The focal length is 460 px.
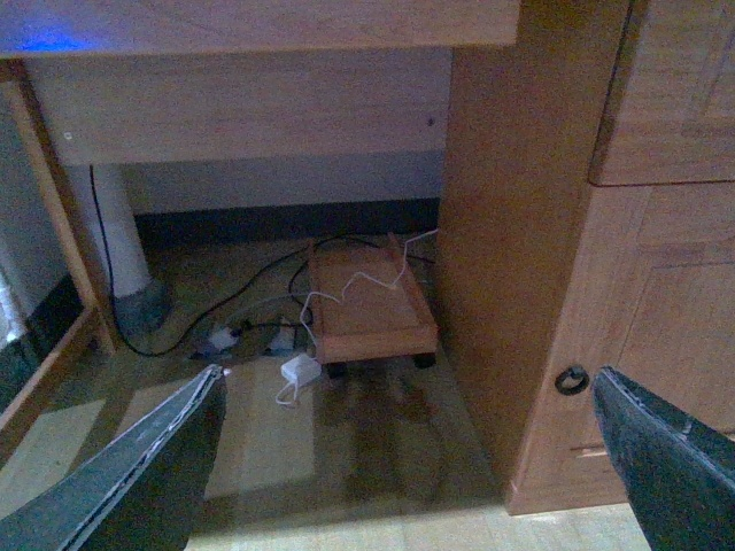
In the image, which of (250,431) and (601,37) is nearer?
(601,37)

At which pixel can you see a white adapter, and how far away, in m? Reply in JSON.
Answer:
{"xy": [301, 370], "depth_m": 0.943}

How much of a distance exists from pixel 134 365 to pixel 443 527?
73.2 centimetres

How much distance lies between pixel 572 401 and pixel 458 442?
28.1cm

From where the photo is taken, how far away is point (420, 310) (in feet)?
3.217

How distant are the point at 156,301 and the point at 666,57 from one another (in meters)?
1.083

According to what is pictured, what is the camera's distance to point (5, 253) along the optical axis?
798 millimetres

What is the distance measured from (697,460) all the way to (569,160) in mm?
433

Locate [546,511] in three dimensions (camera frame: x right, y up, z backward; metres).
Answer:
(0.262, -0.339, -0.667)

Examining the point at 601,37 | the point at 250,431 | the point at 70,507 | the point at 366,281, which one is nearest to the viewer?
the point at 70,507

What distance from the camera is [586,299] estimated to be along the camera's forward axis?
48.7cm

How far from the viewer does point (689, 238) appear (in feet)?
1.504

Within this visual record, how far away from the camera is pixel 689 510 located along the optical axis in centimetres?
7.5

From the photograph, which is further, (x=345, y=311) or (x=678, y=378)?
(x=345, y=311)

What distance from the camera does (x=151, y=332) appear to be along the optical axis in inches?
43.61

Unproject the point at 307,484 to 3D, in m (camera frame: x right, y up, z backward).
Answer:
(-0.098, -0.329, -0.733)

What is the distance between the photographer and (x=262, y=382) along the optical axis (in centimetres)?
94.3

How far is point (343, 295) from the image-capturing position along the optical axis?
1.074 m

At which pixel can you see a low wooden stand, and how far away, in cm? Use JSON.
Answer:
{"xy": [368, 303], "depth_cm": 104.0}
